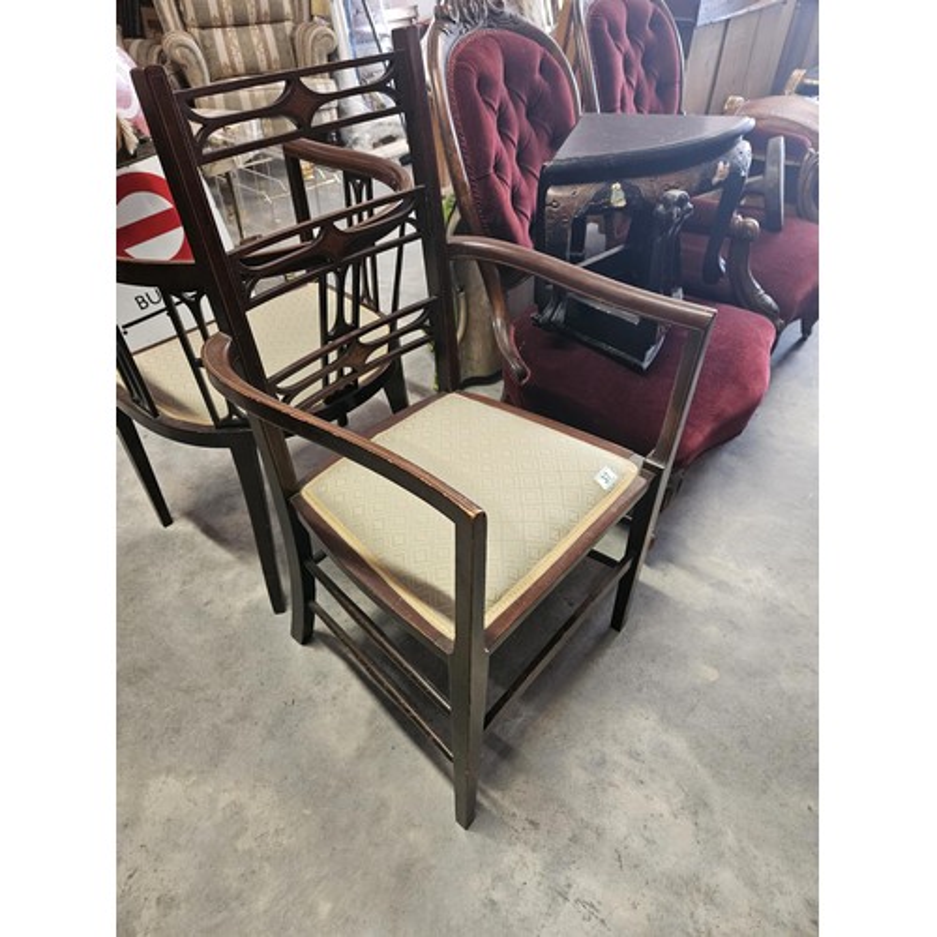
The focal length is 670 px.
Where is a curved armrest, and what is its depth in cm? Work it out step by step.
Position in the image: (330, 433)
Endpoints: (203, 358), (476, 516)
Span in pixels = sqrt((476 - 203)^2 + (516 - 358)^2) = 315 px
Actual span: about 39.3 cm
Depth = focal length * actual span / span in pixels = 670 * 39.3 / 315 = 83.6 cm
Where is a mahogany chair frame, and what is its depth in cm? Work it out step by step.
Position in the image: (210, 407)
Endpoints: (132, 261), (274, 609)
Span in pixels = sqrt((274 - 132)^2 + (609 - 261)^2) = 376 px
Actual span: about 69.7 cm
Depth = focal length * actual span / span in pixels = 670 * 69.7 / 376 = 124.2 cm
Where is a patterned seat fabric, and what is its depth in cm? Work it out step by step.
Position in the image: (490, 484)
Endpoints: (313, 525), (636, 473)
Span in pixels = sqrt((636 - 313)^2 + (525 - 473)^2) = 327 px
Actual span: about 51.5 cm
Depth = focal length * actual span / span in pixels = 670 * 51.5 / 327 = 105.5 cm
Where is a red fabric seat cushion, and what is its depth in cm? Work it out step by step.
Position in the image: (647, 394)
Endpoints: (505, 386), (769, 381)
Span in pixels = sqrt((769 - 505)^2 + (386 - 381)^2) = 264 px
Actual span: about 55.1 cm
Depth = focal length * actual span / span in pixels = 670 * 55.1 / 264 = 139.8 cm
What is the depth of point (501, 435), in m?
1.16
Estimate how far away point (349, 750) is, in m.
1.23
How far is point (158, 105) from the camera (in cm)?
87.0
